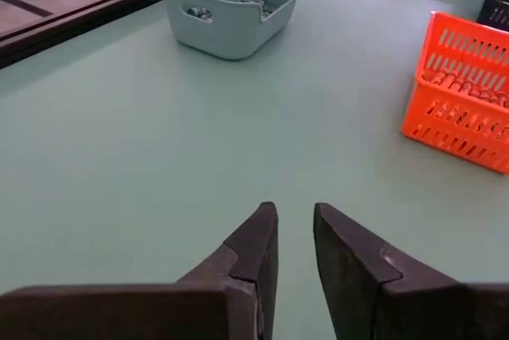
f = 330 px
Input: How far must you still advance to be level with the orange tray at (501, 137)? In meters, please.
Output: 0.130
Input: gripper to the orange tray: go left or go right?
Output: right
